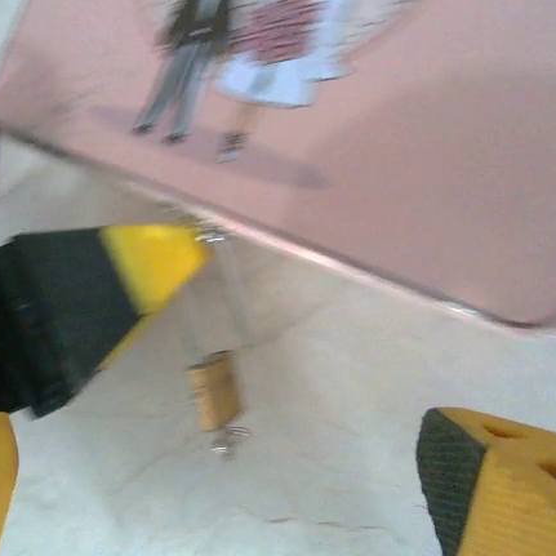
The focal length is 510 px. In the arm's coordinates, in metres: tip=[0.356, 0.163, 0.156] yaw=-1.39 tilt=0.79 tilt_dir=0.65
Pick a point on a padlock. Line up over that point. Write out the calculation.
Padlock: at (213, 391)
Going straight down, the gripper lands at: (354, 394)
Gap right in the image ≈ -0.045 m
Gap up in the image ≈ 0.003 m
Image right, in the arm's axes = (cos(yaw), sin(yaw)) = (cos(-1.39), sin(-1.39)) = (0.180, -0.984)
Image up, in the arm's axes = (-sin(yaw), cos(yaw)) = (0.984, 0.180)
Move = gap right · image right + gap up · image up = -0.045 · (0.180, -0.984) + 0.003 · (0.984, 0.180) = (-0.005, 0.045) m
New position = tip + move = (0.356, 0.163) + (-0.005, 0.045) = (0.351, 0.208) m
Distance to move = √((-0.005)² + 0.045²) = 0.045 m
Lined up before the move (within 0.02 m)? 0.045 ≥ 0.02, so no
